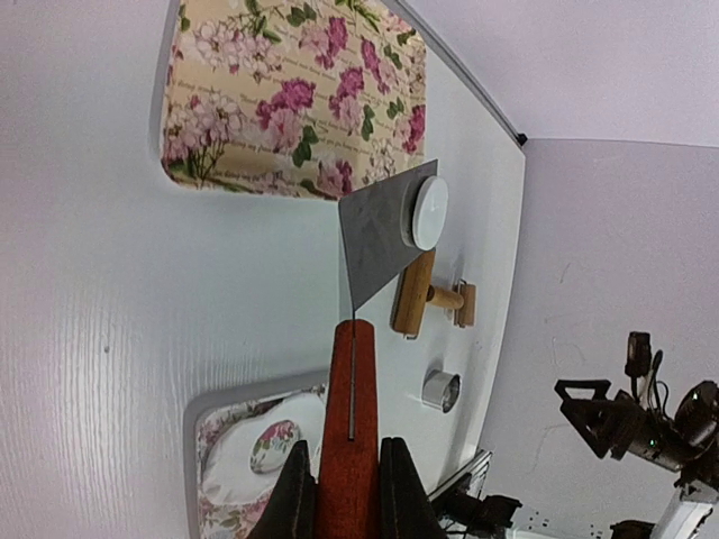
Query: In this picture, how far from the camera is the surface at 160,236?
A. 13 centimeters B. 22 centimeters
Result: B
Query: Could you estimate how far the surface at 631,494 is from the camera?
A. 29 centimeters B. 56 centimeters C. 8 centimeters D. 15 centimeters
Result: B
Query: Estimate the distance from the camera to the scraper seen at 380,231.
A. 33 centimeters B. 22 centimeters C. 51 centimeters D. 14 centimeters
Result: B
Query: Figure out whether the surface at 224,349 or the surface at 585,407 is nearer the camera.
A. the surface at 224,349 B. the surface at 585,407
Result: A
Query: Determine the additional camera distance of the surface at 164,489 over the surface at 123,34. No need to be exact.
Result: 6 centimeters
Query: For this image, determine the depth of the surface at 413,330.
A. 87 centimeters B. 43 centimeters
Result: B
